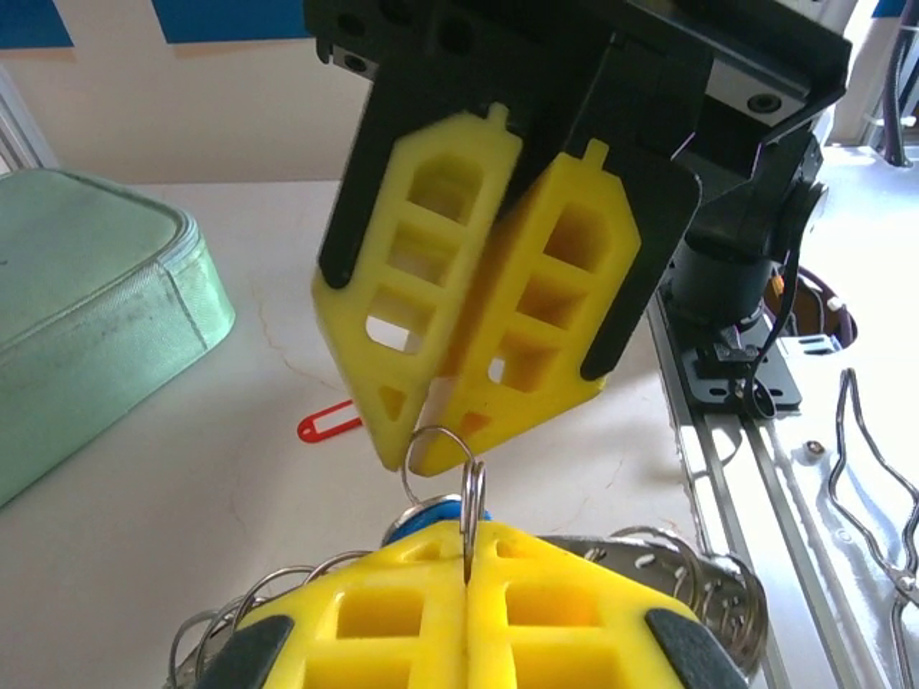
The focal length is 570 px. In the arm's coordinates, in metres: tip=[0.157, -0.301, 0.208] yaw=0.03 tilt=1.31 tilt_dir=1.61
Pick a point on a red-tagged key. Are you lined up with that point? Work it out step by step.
Red-tagged key: at (308, 429)
Spot straight below the gripper: (469, 553)
Error right in the picture ≈ -0.114 m
Error up in the picture ≈ 0.193 m
Picture right, in the arm's axes = (cos(yaw), sin(yaw)) = (cos(0.03), sin(0.03)) = (1.000, 0.030)
Picture up, in the arm's axes = (-sin(yaw), cos(yaw)) = (-0.030, 1.000)
Move = error right × picture right + error up × picture up = -0.114 × (1.000, 0.030) + 0.193 × (-0.030, 1.000) = (-0.120, 0.190) m
Goal = tip + move = (0.157, -0.301) + (-0.120, 0.190) = (0.037, -0.111) m
Length of the move = √((-0.120)² + 0.190²) = 0.225 m
Lined up (within 0.02 m)? 0.225 ≥ 0.02, so no
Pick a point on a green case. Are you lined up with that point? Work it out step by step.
Green case: at (112, 297)
Spot straight below the gripper: (469, 553)
Error right in the picture ≈ -0.226 m
Error up in the picture ≈ 0.236 m
Picture right, in the arm's axes = (cos(yaw), sin(yaw)) = (cos(0.03), sin(0.03)) = (1.000, 0.030)
Picture up, in the arm's axes = (-sin(yaw), cos(yaw)) = (-0.030, 1.000)
Move = error right × picture right + error up × picture up = -0.226 × (1.000, 0.030) + 0.236 × (-0.030, 1.000) = (-0.233, 0.229) m
Goal = tip + move = (0.157, -0.301) + (-0.233, 0.229) = (-0.076, -0.072) m
Length of the move = √((-0.233)² + 0.229²) = 0.327 m
Lined up (within 0.02 m)? 0.327 ≥ 0.02, so no
